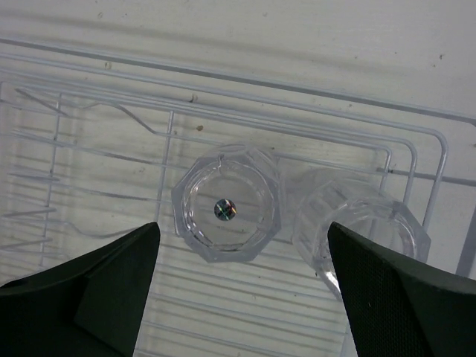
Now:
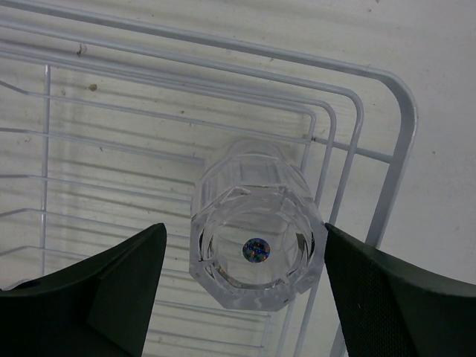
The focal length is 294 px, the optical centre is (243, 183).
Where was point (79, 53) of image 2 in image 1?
[191, 101]
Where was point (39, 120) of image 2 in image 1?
[154, 154]
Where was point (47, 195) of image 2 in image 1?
[152, 217]
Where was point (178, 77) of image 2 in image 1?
[271, 120]
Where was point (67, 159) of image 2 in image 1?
[172, 186]
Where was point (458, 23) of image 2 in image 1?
out of view
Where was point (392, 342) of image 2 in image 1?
on the gripper
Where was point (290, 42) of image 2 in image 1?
[366, 91]
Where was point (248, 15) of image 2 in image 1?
[330, 70]
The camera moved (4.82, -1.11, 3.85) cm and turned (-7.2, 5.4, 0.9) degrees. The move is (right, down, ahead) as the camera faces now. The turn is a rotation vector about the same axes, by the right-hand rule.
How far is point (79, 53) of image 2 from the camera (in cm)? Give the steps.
Match in image 1: (191, 101)
Lens distortion: small
Without the rotation = (191, 101) rotated by (7.2, -5.4, -0.9) degrees = (157, 58)
Parallax in x = 157 - 79 = 78 px
Pixels from centre = 157 - 243 = -86 px
Depth = (focal length · move right - pixels from centre · move ahead) / parallax = (294 · 4.82 - (-86) · 3.85) / 78 = (1417.08 - (-331.1)) / 78 = 1748.18 / 78 = 22.4 cm
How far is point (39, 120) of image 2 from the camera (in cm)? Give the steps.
Match in image 1: (154, 154)
Lens distortion: small
Without the rotation = (154, 154) rotated by (7.2, -5.4, -0.9) degrees = (120, 116)
Parallax in x = 120 - 39 = 81 px
Pixels from centre = 120 - 243 = -123 px
Depth = (focal length · move right - pixels from centre · move ahead) / parallax = (294 · 4.82 - (-123) · 3.85) / 81 = (1417.08 - (-473.55)) / 81 = 1890.63 / 81 = 23.3 cm
